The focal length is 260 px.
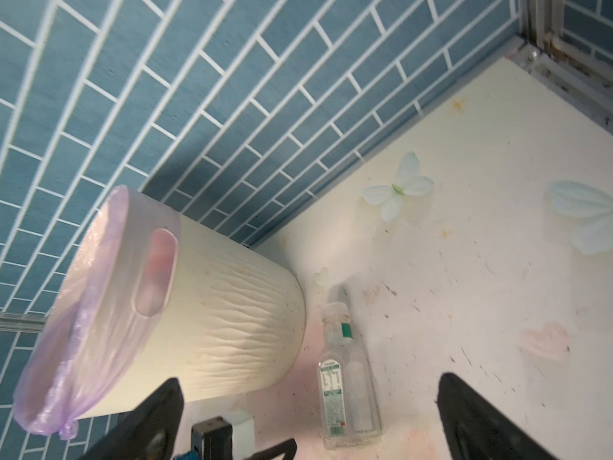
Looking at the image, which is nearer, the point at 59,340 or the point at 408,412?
the point at 408,412

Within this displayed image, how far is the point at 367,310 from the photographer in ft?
1.27

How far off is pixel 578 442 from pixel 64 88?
0.66 metres

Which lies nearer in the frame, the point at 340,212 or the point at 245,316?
the point at 245,316

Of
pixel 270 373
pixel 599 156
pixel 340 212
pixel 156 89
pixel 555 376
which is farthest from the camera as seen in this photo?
pixel 340 212

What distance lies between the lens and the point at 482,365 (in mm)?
280

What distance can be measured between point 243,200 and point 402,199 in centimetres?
31.5

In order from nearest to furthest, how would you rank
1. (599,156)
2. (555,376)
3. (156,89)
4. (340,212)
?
(555,376), (599,156), (156,89), (340,212)

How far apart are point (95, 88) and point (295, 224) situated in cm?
36.8

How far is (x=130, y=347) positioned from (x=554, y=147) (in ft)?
1.68

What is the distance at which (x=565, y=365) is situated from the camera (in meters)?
0.24

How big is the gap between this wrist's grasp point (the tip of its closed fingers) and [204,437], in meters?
0.17

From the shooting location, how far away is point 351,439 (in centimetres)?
28.0

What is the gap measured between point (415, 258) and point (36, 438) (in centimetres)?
94.8

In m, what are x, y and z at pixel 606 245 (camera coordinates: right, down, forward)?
(0.298, 0.014, 0.255)

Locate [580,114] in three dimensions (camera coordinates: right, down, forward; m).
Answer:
(0.321, -0.127, 0.308)

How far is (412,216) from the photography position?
395mm

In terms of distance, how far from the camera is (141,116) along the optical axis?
383mm

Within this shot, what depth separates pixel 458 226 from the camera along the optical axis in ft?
1.15

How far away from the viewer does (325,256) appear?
0.48 metres

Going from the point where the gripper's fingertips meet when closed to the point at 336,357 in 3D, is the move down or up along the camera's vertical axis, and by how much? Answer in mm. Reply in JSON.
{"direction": "down", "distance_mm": 101}

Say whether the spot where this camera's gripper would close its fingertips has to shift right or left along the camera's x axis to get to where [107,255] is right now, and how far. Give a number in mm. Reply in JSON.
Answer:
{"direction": "left", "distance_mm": 187}

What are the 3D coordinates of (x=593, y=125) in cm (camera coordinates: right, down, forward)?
(32.5, -11.1, 29.6)

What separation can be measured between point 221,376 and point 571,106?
0.54 m

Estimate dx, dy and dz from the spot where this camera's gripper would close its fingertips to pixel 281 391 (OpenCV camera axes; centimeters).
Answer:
(-4.2, 20.6, 34.1)

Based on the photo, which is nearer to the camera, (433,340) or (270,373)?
(433,340)

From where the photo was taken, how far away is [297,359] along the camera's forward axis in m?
0.43
